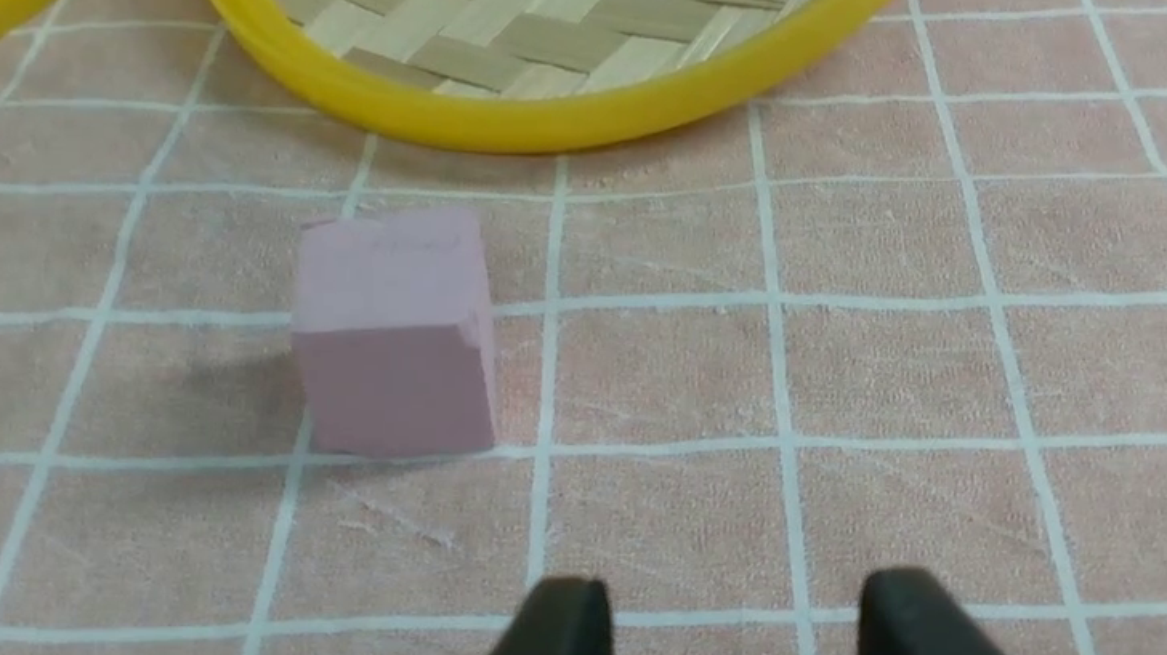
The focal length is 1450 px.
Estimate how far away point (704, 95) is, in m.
0.351
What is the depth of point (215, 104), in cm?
37.5
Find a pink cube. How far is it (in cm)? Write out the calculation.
Position in the image: (395, 282)
Edges: (382, 216), (403, 457)
Apparent size = √((403 − 382)² + (457 − 216)²) = 242 px
Physical size ≈ 4.7 cm
Depth = focal length × physical size ÷ apparent size = 1450 × 4.7 ÷ 242 = 28.2 cm
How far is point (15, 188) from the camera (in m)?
0.350
